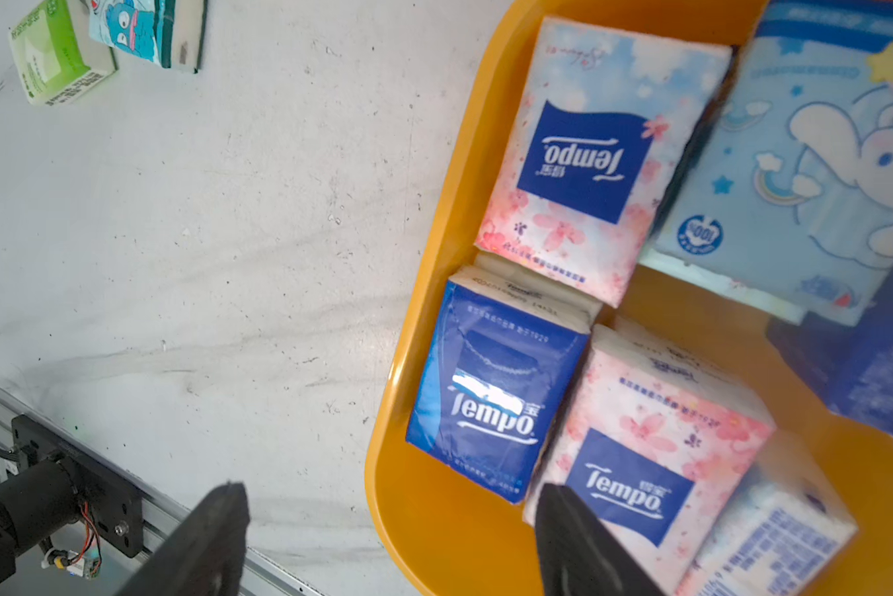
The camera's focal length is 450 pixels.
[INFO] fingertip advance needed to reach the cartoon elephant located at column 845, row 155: 0.05 m.
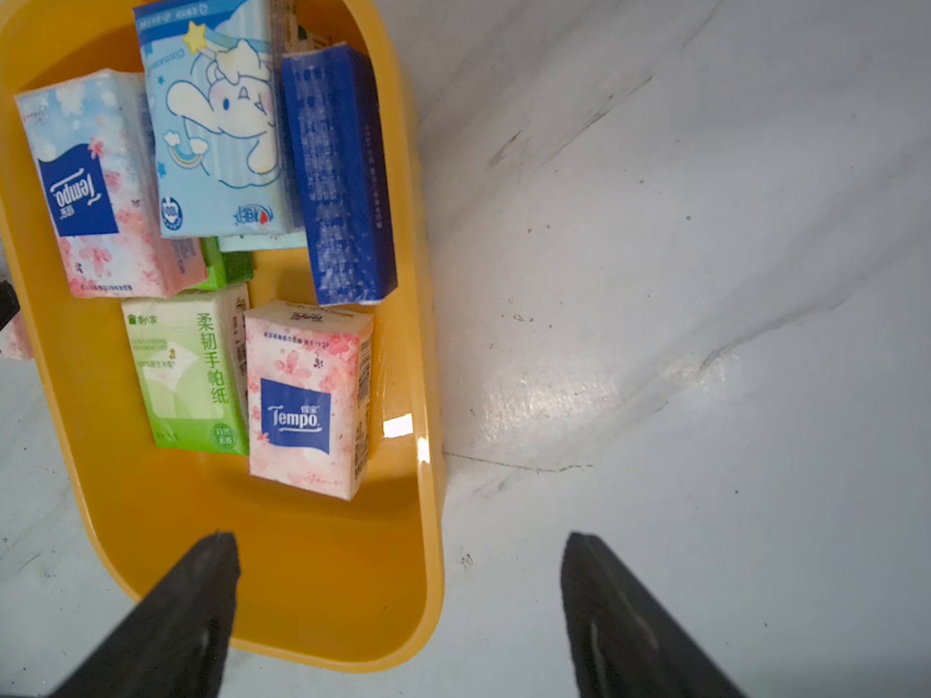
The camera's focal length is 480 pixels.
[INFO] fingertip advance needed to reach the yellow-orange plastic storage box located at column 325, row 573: 0.08 m.
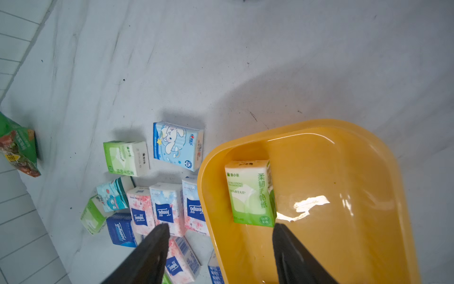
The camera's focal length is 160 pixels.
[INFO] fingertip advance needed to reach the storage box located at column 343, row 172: 0.08 m.
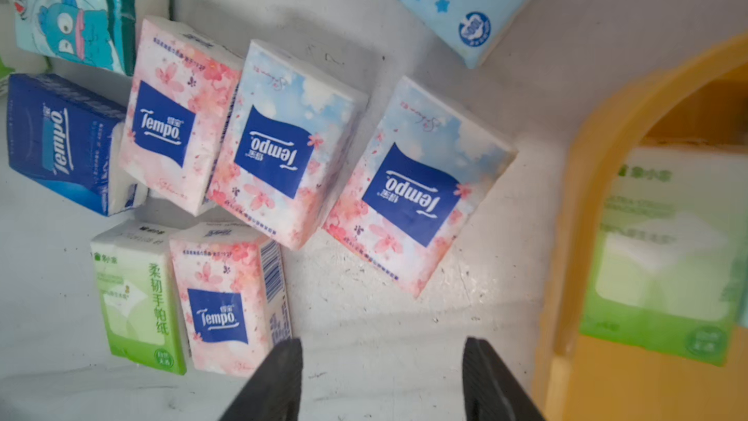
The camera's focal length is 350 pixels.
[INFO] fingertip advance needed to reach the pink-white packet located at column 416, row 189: 0.06 m.
